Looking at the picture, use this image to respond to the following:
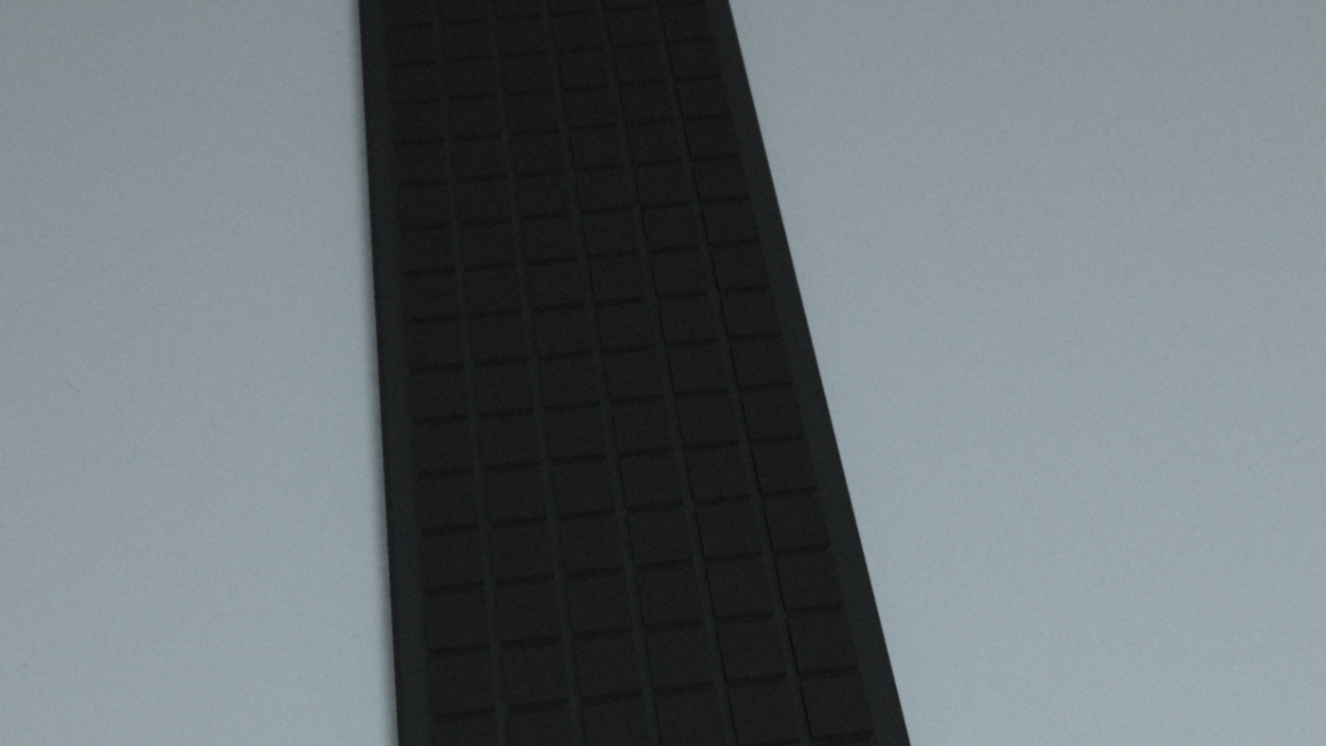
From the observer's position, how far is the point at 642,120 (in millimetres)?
603

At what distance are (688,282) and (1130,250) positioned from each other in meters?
0.148

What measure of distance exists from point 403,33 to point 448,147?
0.055 meters

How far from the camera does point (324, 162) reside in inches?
24.08

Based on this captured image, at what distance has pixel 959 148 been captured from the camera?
2.033 ft

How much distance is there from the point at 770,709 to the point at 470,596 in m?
0.086

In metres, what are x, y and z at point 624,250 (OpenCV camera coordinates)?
(-0.012, -0.038, 0.566)

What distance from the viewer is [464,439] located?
1.707 feet

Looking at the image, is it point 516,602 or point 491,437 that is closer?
point 516,602

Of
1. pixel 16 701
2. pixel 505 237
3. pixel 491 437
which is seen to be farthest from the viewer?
pixel 505 237

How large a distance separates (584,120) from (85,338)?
17.3 cm

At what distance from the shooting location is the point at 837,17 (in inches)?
26.00

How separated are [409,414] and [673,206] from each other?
113mm

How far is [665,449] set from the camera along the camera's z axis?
1.708 feet

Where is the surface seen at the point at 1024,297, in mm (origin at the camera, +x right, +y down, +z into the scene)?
(114, -24, 578)

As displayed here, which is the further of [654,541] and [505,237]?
[505,237]

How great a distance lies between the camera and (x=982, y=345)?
22.29 inches

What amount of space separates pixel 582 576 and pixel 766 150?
187 millimetres

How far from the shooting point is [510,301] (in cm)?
55.2

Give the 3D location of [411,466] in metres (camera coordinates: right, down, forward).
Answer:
(-0.071, 0.026, 0.518)

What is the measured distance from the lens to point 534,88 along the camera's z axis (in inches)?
24.04

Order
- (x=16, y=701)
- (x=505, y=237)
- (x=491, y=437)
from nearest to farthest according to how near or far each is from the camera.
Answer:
(x=16, y=701), (x=491, y=437), (x=505, y=237)

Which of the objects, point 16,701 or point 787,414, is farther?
point 787,414
